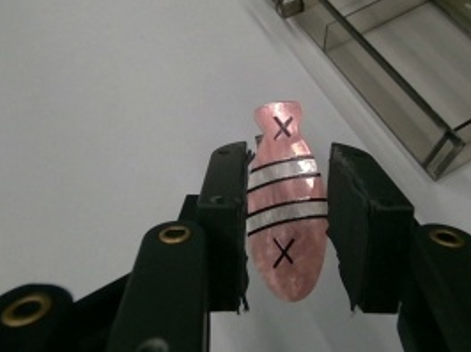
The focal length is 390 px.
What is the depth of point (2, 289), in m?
0.144
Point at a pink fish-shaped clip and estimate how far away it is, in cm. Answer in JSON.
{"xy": [287, 202], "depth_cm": 9.1}
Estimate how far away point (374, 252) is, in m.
0.069
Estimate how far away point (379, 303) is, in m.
0.072
